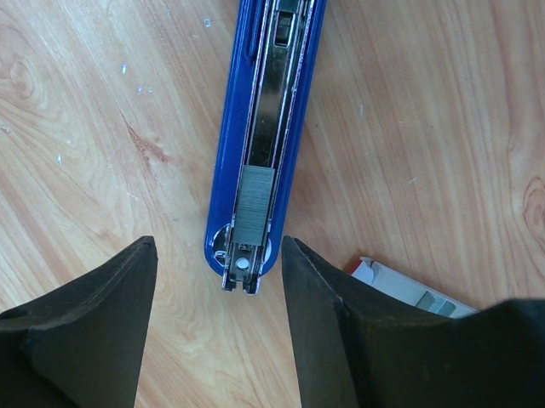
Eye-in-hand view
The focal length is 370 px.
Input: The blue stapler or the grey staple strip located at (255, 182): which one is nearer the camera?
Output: The blue stapler.
